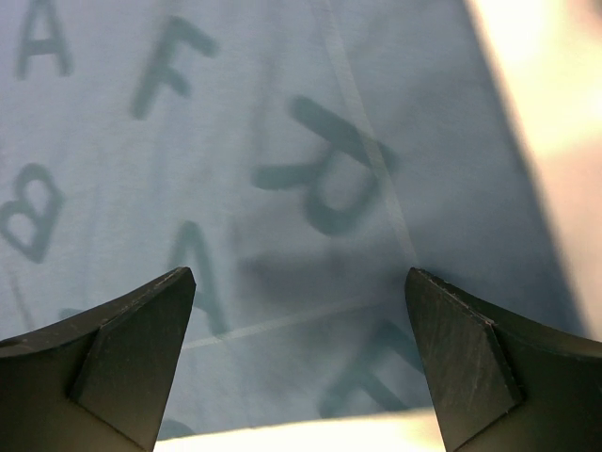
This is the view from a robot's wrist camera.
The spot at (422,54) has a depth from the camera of 6in.
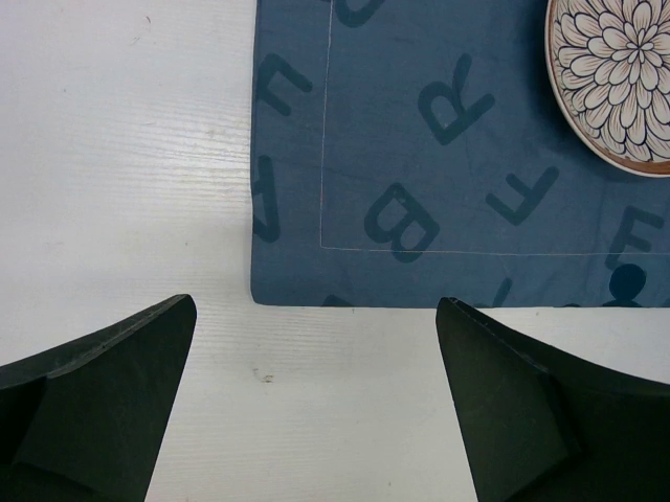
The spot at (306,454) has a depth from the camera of 13in.
